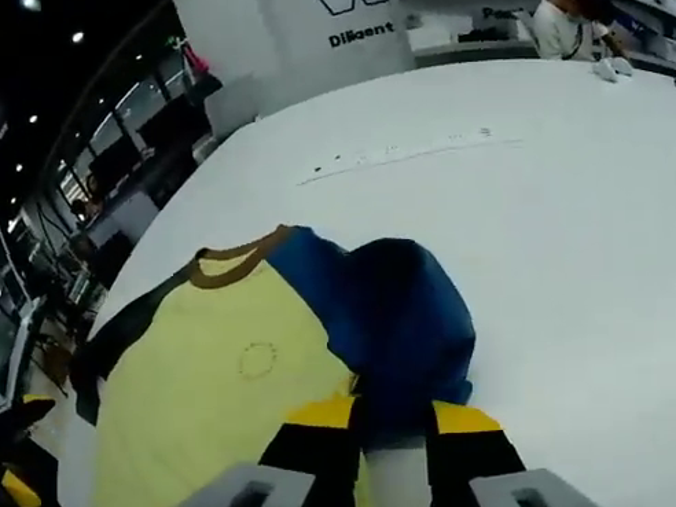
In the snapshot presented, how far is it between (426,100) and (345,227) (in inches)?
14.34

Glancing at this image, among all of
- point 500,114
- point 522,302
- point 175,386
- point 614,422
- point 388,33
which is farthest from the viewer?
point 388,33

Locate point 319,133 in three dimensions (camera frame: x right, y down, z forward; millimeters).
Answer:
(-41, -224, 513)

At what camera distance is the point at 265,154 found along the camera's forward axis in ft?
1.80

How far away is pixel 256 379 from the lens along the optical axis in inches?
7.17

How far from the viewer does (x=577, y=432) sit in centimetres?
8.5

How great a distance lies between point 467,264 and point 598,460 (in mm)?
156

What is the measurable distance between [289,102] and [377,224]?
243.8 cm

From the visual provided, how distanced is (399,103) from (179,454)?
1.991ft

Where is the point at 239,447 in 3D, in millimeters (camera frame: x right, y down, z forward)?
(-70, 122, 150)

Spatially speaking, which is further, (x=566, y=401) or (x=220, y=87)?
(x=220, y=87)

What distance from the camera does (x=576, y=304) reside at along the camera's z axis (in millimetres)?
131

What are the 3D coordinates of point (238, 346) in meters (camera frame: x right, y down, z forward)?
(-0.080, 0.071, 0.210)

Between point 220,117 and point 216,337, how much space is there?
2.23 m

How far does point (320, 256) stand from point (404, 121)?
0.994ft

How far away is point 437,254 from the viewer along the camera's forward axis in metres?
0.20

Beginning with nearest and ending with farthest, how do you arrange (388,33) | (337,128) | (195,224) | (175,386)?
(175,386), (195,224), (337,128), (388,33)

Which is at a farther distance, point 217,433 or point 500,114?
point 500,114

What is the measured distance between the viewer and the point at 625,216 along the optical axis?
15.0cm

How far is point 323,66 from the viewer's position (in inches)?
81.80

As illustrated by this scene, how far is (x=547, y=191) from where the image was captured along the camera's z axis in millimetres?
204

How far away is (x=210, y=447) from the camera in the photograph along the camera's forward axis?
0.15m

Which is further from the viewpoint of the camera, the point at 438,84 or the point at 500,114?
the point at 438,84
